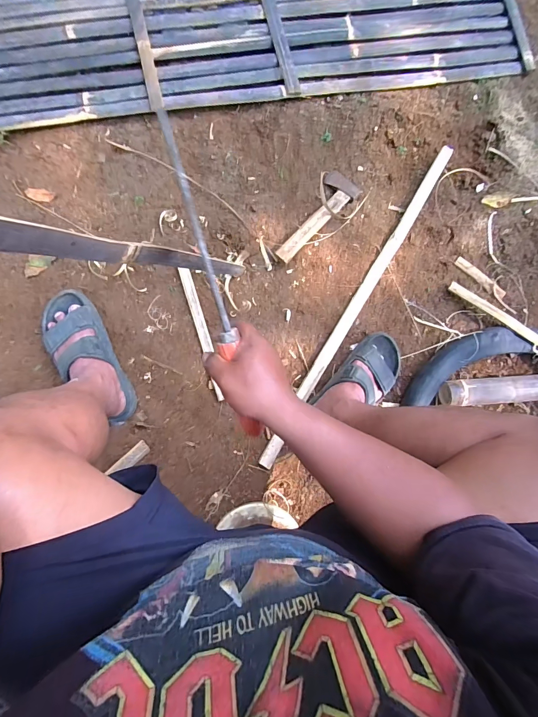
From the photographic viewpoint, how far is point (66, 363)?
68.3cm

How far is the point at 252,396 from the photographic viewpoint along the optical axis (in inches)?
14.54

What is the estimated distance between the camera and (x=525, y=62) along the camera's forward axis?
929 mm

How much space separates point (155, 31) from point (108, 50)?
0.404 ft

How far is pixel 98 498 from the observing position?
0.343 meters

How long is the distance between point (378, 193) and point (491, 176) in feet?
1.003

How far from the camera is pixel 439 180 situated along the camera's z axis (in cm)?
87.6

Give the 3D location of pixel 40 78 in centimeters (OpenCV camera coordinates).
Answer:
(-53.5, -65.5, 81.2)

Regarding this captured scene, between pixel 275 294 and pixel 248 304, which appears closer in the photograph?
pixel 248 304

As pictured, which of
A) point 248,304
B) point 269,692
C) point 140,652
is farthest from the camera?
point 248,304

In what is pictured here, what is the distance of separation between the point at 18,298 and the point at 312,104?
0.835 m

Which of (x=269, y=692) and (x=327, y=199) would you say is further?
(x=327, y=199)

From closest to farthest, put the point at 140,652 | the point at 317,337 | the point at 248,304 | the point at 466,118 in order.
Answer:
the point at 140,652, the point at 248,304, the point at 317,337, the point at 466,118

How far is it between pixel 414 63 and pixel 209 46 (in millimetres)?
528

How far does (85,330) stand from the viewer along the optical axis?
0.702m

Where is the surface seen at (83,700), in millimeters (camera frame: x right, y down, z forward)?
(-93, 172, 175)

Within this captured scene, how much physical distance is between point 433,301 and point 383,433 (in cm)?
45.9

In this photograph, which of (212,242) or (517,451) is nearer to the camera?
(517,451)

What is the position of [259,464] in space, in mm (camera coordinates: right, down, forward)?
(-20, 230, 754)

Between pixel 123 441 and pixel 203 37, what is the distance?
98.4 cm

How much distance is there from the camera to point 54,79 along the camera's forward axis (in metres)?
0.816

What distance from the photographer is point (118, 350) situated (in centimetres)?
76.1

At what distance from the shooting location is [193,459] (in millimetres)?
745
